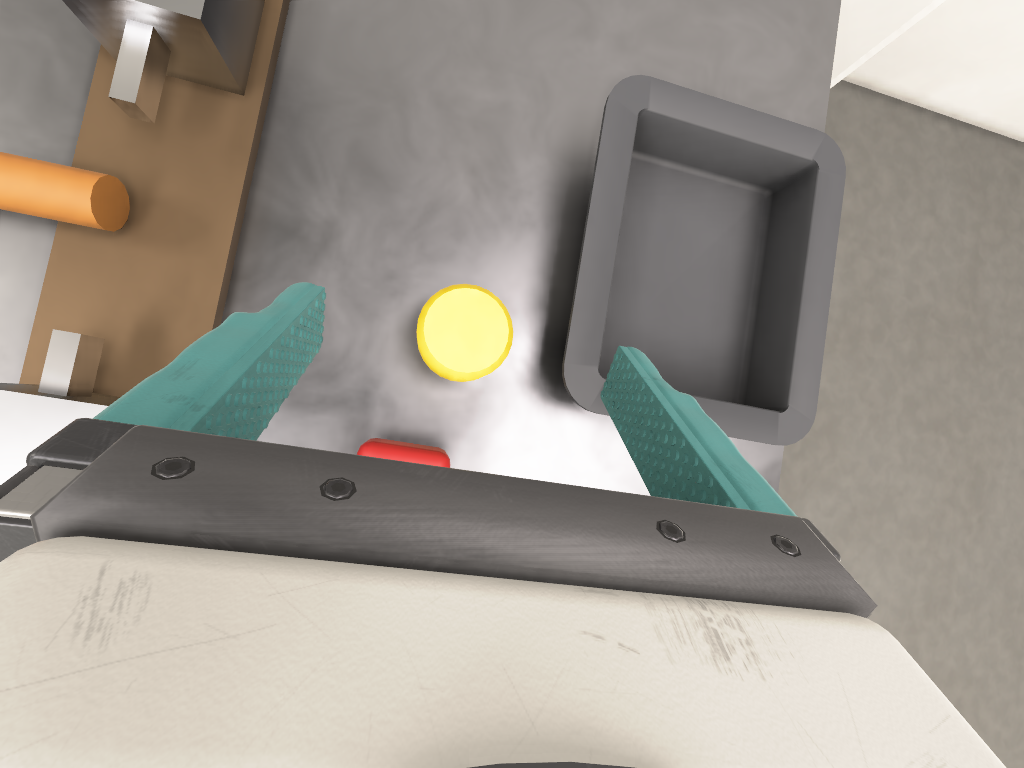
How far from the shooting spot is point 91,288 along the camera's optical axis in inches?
10.83

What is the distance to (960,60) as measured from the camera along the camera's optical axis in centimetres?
123.5

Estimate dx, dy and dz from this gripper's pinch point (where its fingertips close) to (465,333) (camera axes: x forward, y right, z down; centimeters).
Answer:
(9.6, -1.3, -1.5)

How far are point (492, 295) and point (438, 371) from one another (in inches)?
2.20

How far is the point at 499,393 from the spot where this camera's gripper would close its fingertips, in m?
0.145

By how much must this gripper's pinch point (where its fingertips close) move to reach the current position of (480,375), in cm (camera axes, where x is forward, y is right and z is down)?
(10.1, -0.4, 1.0)

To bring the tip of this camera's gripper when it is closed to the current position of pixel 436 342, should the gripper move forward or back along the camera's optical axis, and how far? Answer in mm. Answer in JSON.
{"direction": "forward", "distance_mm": 93}

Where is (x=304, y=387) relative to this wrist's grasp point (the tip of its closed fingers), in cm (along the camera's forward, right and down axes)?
(12.0, -11.7, 1.7)

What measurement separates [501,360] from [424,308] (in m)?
0.055

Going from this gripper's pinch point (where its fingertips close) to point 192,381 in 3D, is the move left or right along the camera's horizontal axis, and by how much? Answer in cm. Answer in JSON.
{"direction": "left", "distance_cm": 5.1}

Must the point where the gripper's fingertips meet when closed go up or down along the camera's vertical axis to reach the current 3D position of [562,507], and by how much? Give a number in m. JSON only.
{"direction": "down", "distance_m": 0.034}

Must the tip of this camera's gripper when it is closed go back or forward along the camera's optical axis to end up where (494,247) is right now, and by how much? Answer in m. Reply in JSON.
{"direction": "forward", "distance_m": 0.146}

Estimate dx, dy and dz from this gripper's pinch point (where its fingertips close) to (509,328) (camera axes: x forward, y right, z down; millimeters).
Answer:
(103, 13, -19)

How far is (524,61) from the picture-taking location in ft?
1.116

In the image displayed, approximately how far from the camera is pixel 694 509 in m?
0.082

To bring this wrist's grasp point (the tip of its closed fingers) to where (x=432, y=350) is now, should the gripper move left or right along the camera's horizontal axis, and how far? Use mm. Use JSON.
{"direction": "left", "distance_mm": 31}

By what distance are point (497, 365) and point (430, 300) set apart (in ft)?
0.180

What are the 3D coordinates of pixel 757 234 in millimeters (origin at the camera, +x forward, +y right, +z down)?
(366, 188, -114)

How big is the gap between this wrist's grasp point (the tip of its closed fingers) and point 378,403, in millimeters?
150

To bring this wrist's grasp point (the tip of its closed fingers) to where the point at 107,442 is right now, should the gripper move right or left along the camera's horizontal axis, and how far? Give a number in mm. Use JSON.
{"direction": "left", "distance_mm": 50}
